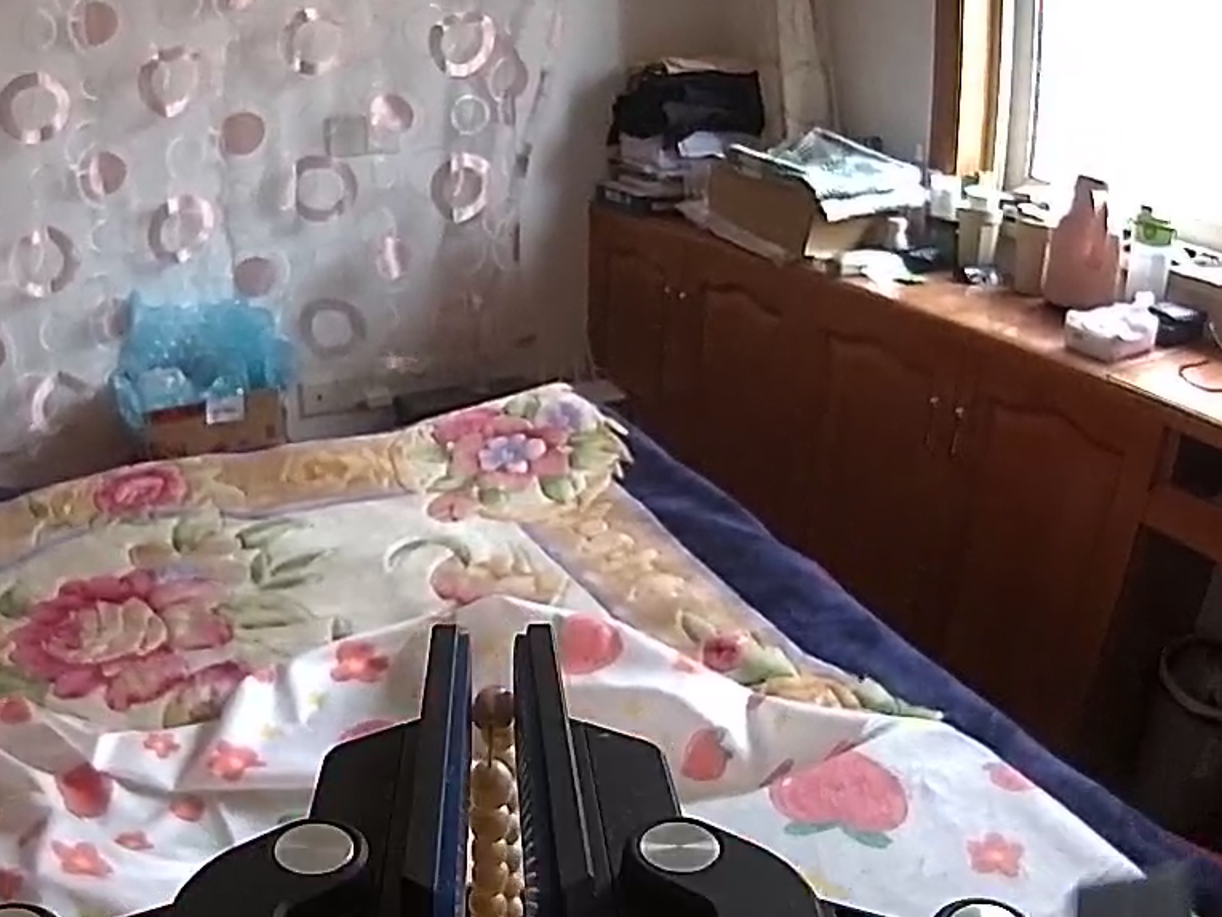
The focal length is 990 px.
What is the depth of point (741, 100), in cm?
217.0
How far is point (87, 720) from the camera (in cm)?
92.0
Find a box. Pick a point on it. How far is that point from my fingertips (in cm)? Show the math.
Where the fingertips would meet: pixel (492, 667), depth ≈ 13.1 cm
Box: pixel (232, 423), depth ≈ 190.2 cm
Forward = object depth - fingertip depth = 190.2 - 13.1 = 177.1 cm
Right of the fingertips ≈ -51.6 cm
Down from the fingertips ≈ -1.0 cm
Distance = √(forward² + right² + down²) = √(177.1² + (-51.6)² + (-1.0)²) = 184.5 cm
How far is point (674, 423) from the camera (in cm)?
222.3
